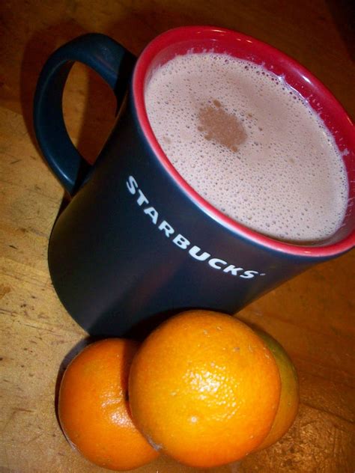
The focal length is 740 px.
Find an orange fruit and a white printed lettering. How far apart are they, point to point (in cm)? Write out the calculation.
Orange fruit: at (204, 389), depth ≈ 26.4 cm
White printed lettering: at (183, 239), depth ≈ 25.6 cm
Difference across the image ≈ 5.4 cm
Depth difference = 26.4 − 25.6 = 0.8 cm
Total distance = √(difference across the image² + depth difference²) = √(5.4² + 0.8²) = 5.5 cm
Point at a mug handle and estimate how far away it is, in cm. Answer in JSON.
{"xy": [53, 96], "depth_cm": 29.7}
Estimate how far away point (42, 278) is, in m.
0.339
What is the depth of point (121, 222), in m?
0.269
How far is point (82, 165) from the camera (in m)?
0.317
